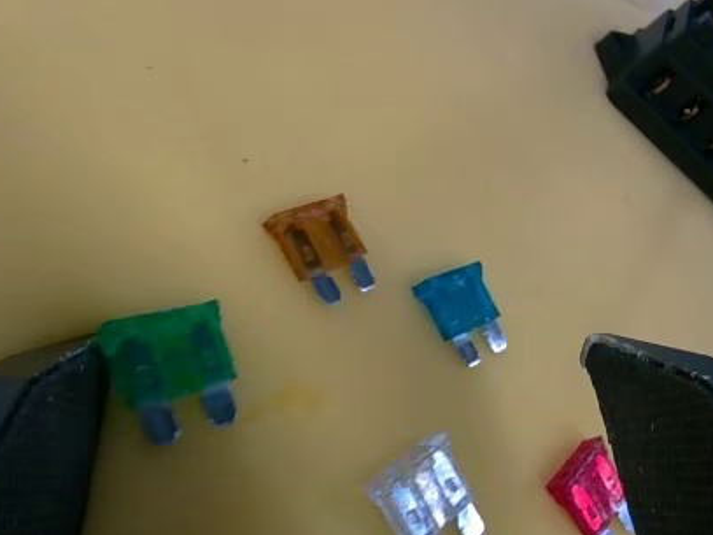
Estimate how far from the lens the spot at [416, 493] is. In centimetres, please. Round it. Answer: 11 cm.
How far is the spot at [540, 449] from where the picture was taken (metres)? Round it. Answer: 0.13 m.
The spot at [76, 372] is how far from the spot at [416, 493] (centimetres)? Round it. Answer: 6 cm.
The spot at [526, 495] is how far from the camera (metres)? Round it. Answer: 0.13 m.
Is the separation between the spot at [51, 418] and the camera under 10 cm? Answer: Yes.
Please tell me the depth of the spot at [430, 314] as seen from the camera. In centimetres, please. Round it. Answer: 13 cm.
